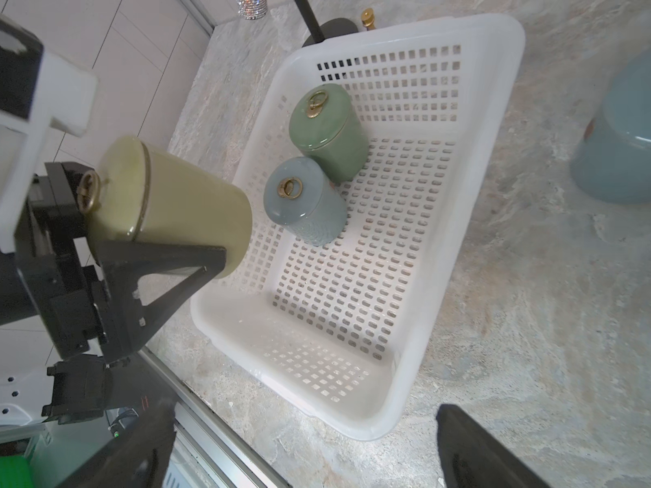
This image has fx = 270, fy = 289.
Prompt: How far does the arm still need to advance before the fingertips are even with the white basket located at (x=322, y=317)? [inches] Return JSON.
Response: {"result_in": 9.1}

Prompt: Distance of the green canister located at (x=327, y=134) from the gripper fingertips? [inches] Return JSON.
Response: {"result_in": 11.1}

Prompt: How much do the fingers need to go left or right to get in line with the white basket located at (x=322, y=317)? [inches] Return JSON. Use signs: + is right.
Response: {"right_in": 0.8}

